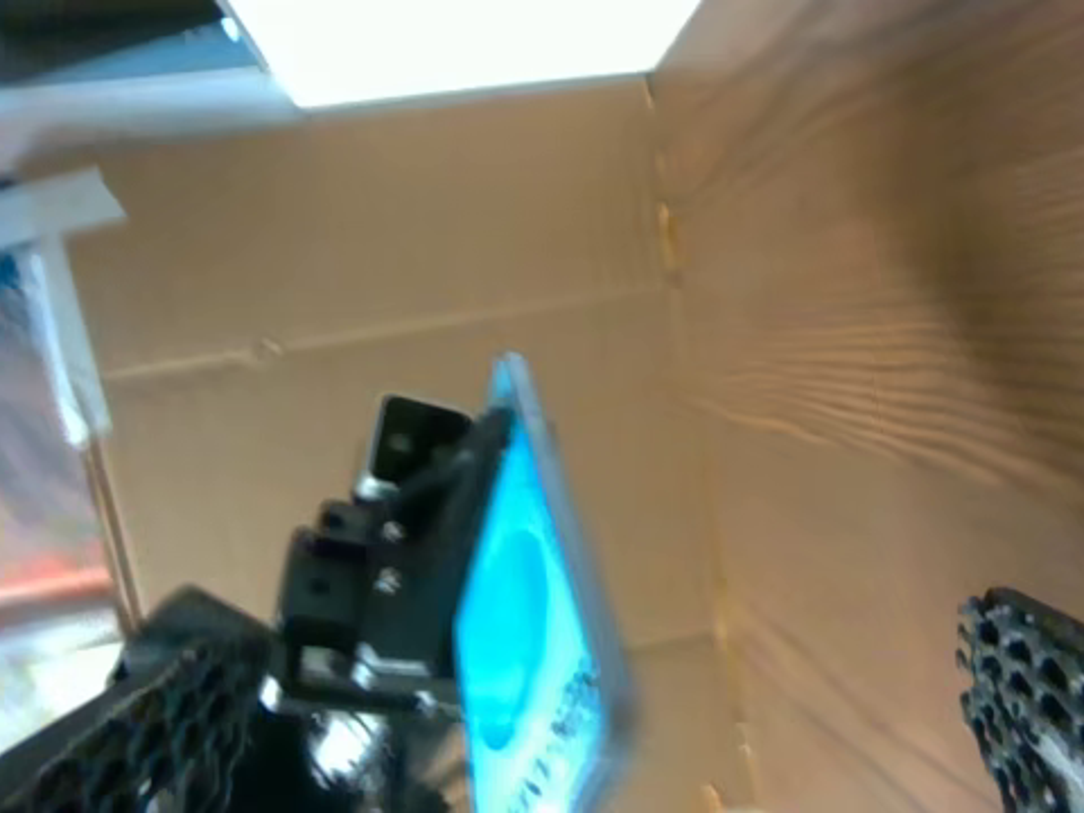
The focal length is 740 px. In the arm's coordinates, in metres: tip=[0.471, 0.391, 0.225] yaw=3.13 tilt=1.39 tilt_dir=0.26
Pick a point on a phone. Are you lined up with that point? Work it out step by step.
Phone: pixel (545, 685)
Spot straight below the gripper: right of the image
Error right in the image: about -0.029 m
Error up in the image: about -0.055 m
Image right, in the arm's axes = (cos(yaw), sin(yaw)) = (cos(3.13), sin(3.13)) = (-1.000, 0.012)
Image up, in the arm's axes = (-sin(yaw), cos(yaw)) = (-0.012, -1.000)
Move = error right * image right + error up * image up = -0.029 * (-1.000, 0.012) + (-0.055) * (-0.012, -1.000) = (0.030, 0.055) m
Goal = tip + move = (0.471, 0.391) + (0.030, 0.055) = (0.501, 0.446) m
Length of the move = sqrt(0.030^2 + 0.055^2) = 0.063 m
Lined up (within 0.02 m)? 0.063 >= 0.02, so no
